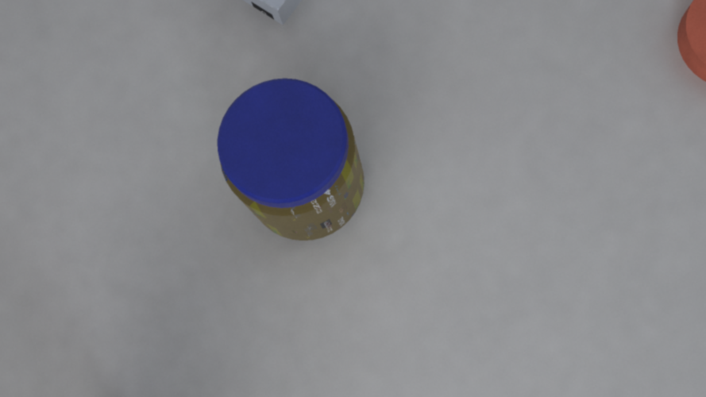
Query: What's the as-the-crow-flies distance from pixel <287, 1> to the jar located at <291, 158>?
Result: about 0.162 meters
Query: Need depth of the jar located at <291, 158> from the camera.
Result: about 0.450 meters
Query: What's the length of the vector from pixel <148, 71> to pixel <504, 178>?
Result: about 0.261 meters
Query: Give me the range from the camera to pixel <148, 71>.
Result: about 0.584 meters
